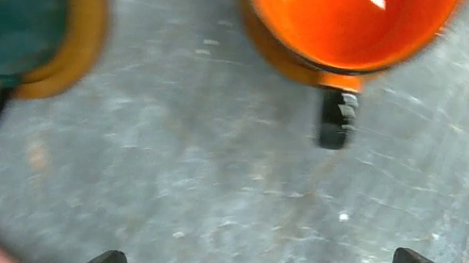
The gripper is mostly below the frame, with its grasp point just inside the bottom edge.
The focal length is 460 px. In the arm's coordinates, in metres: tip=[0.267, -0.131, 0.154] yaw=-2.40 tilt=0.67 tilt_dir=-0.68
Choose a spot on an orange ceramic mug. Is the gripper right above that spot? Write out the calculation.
Orange ceramic mug: at (348, 2)
Going straight down, the gripper lands at: (286, 181)
Error right in the image ≈ 0.035 m
Error up in the image ≈ 0.102 m
Image right, in the arm's axes = (cos(yaw), sin(yaw)) = (cos(-2.40), sin(-2.40)) = (-0.737, -0.675)
Image up, in the arm's axes = (-sin(yaw), cos(yaw)) = (0.675, -0.737)
Move = error right × image right + error up × image up = 0.035 × (-0.737, -0.675) + 0.102 × (0.675, -0.737) = (0.043, -0.099) m
New position = tip + move = (0.267, -0.131) + (0.043, -0.099) = (0.310, -0.230) m
Length of the move = √(0.043² + (-0.099)²) = 0.108 m
Lined up (within 0.02 m)? 0.108 ≥ 0.02, so no
